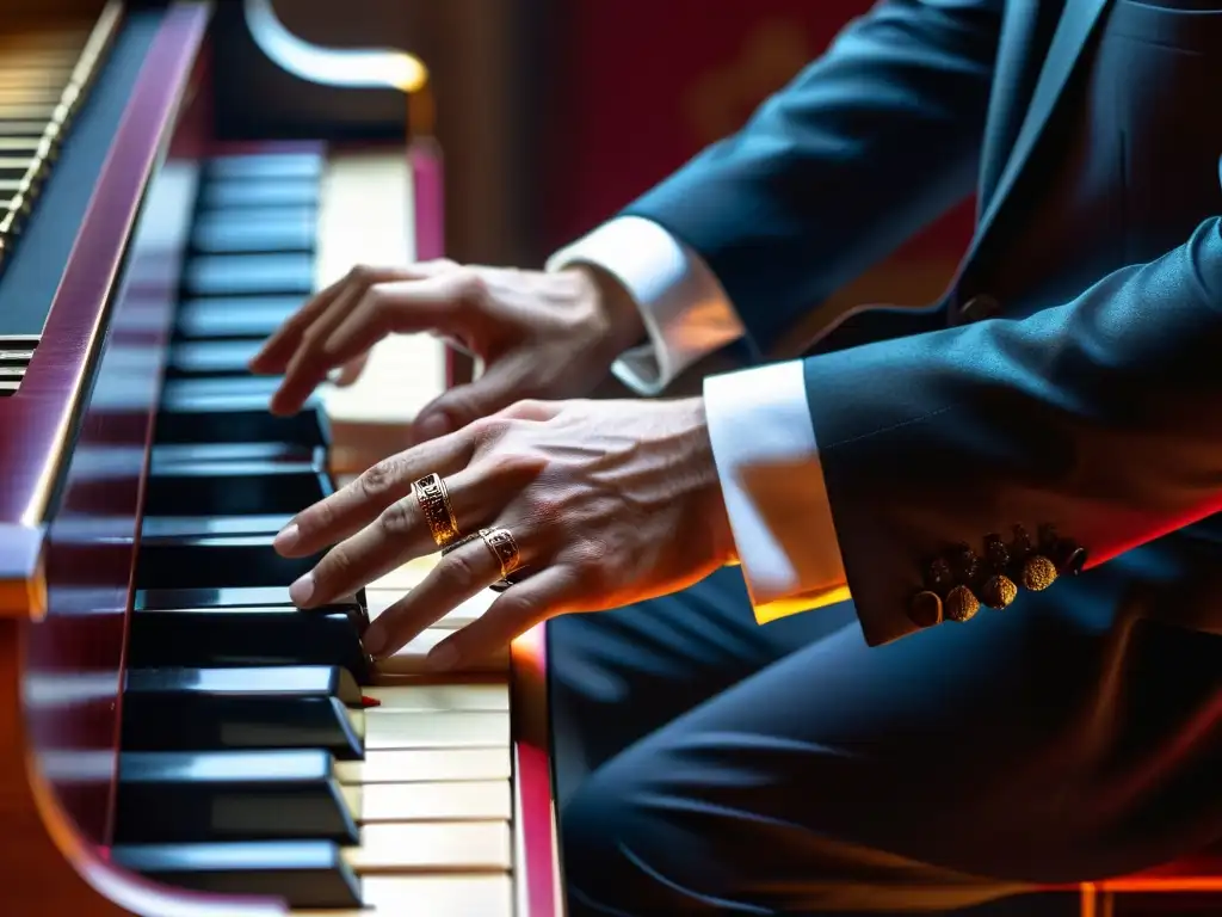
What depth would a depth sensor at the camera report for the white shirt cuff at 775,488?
It's roughly 81.5 cm from the lens.
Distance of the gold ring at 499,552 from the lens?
Roughly 78.1 cm.
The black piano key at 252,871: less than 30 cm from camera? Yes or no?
no
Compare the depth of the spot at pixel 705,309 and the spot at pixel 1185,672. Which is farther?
The spot at pixel 705,309 sits farther back.
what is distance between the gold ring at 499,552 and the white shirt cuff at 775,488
My estimate is 10.9 cm.
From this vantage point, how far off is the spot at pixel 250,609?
About 78.7 cm.
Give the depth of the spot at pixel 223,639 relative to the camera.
I'd say 78.1 cm.
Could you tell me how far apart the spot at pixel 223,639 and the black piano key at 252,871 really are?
I'd say 10.6 cm.
